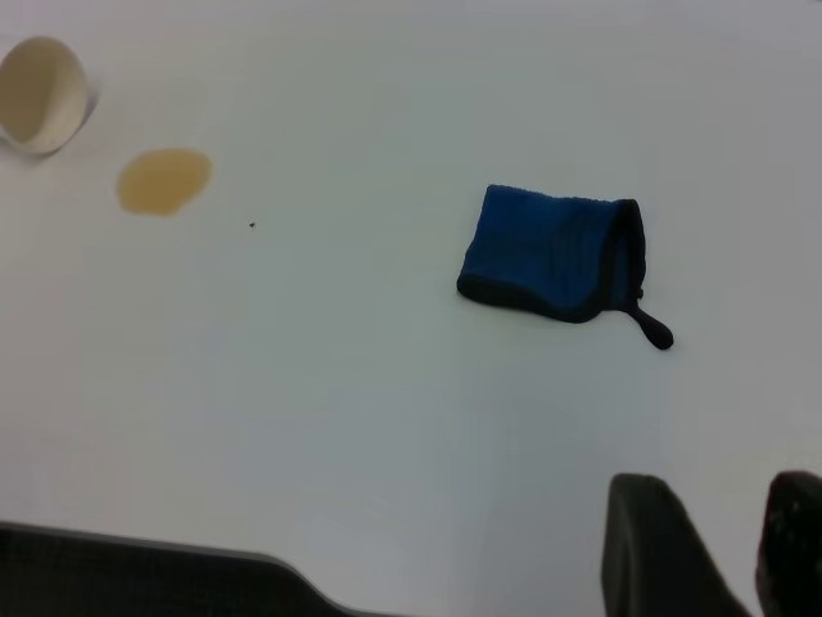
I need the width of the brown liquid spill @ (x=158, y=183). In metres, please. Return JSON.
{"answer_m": 0.069}
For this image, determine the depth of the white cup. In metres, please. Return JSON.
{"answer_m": 0.647}
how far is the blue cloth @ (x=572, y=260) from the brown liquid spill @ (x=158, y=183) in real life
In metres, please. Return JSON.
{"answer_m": 0.328}
